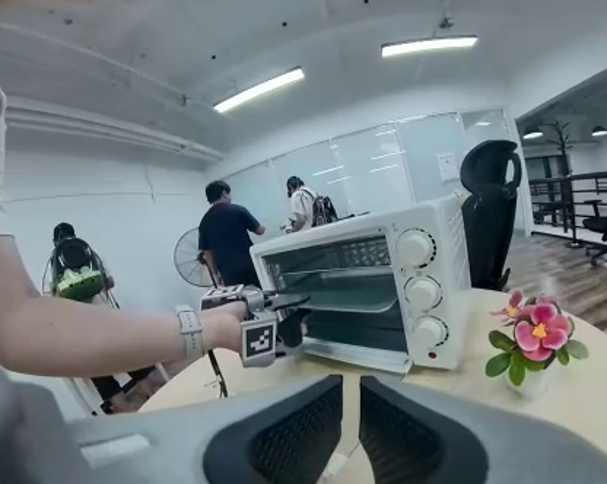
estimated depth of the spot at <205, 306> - 0.35 metres
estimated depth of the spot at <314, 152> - 3.72 metres
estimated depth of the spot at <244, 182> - 4.17 metres
